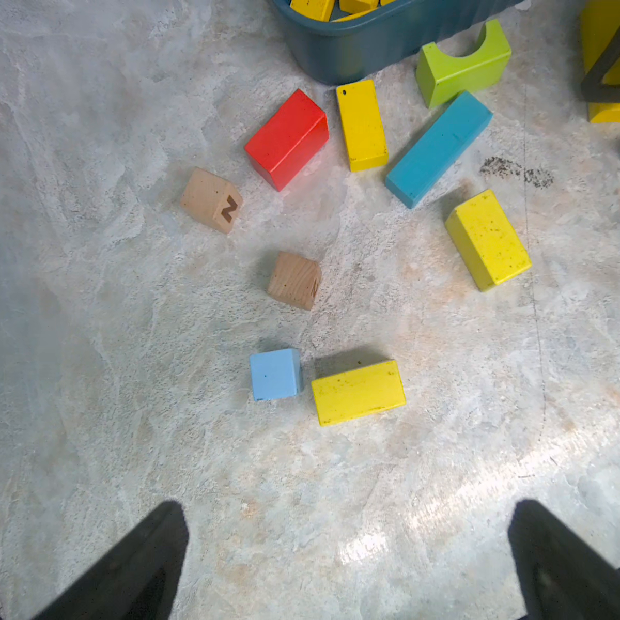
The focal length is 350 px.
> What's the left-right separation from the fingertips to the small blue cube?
47 millimetres left
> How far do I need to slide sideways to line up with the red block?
43 millimetres left
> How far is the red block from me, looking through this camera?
247 millimetres
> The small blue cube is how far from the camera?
230 millimetres
